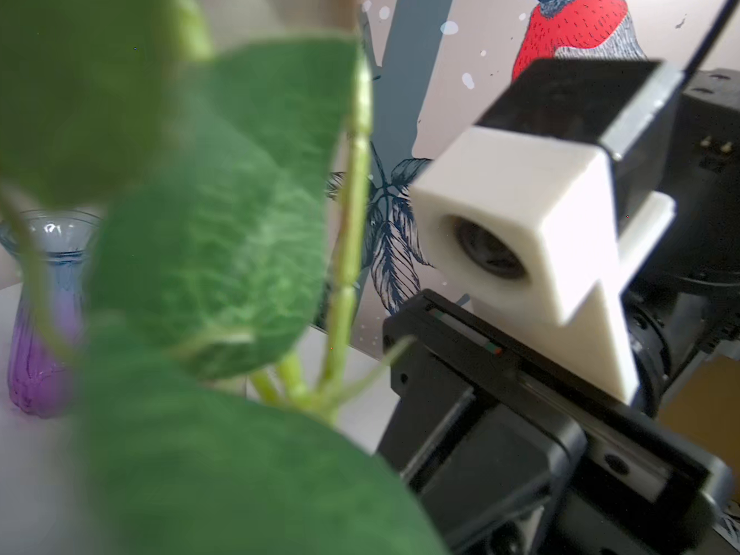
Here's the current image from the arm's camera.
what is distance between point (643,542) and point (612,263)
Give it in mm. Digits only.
82
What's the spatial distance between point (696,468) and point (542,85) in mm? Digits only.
95
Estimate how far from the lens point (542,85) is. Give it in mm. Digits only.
81
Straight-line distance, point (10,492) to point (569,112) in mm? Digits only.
545
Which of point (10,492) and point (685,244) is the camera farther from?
point (10,492)
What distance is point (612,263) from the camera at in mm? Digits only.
80
